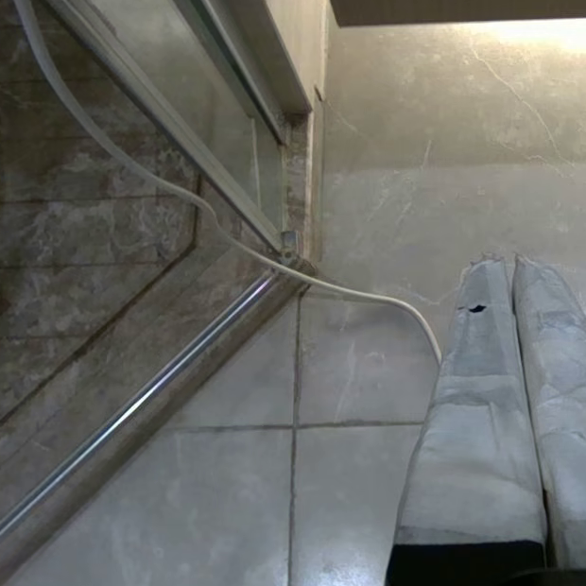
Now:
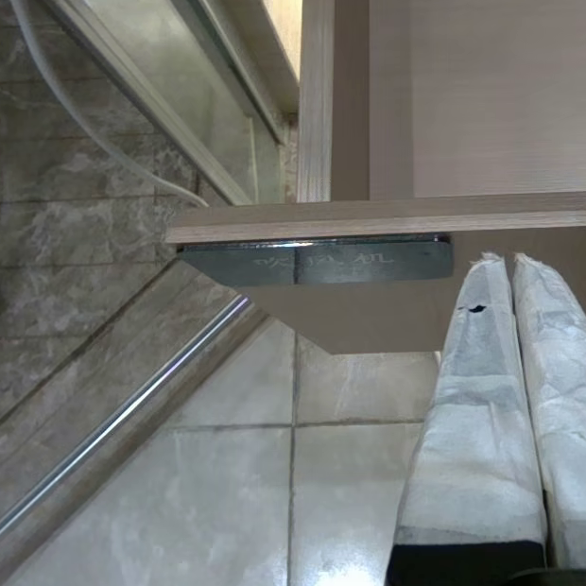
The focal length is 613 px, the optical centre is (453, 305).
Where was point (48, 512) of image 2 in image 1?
[49, 513]
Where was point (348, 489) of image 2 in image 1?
[349, 490]
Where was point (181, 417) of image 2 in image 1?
[182, 418]
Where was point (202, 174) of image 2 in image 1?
[204, 175]
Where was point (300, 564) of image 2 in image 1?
[301, 566]
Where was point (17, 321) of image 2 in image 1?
[18, 322]
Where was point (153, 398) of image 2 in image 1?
[154, 399]
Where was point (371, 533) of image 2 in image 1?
[372, 535]
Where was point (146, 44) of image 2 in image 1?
[148, 45]
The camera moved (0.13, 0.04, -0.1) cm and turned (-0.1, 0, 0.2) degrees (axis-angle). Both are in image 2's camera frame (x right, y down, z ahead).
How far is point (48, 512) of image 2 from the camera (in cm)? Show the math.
In image 1: (49, 513)
Lens distortion: small
Corrected for the turn = (49, 513) rotated by (0.1, 0, -0.2) degrees = (50, 513)
Disparity in x = 50 − 48 = 2 px, too small to triangulate
Depth ≈ 58.9 cm
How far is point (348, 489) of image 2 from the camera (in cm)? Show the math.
In image 1: (349, 490)
Lens distortion: small
Corrected for the turn = (349, 490) rotated by (0.1, 0, -0.2) degrees = (350, 489)
Disparity in x = 350 − 348 = 2 px, too small to triangulate
Depth ≈ 61.2 cm
